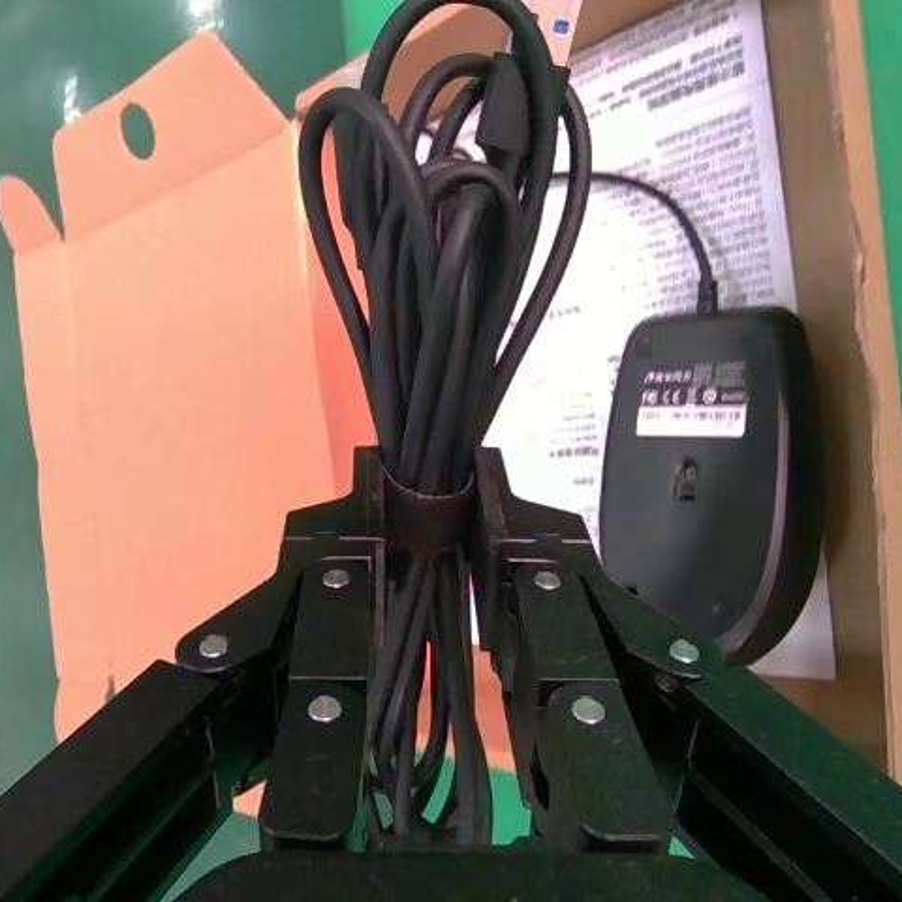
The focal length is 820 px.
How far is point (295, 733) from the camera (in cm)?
9.2
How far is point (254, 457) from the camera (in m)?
0.378
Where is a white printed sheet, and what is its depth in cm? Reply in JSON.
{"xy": [696, 132], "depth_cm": 23.7}
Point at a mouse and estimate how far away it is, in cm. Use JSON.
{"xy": [709, 480], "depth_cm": 22.0}
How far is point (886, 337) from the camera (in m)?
0.213
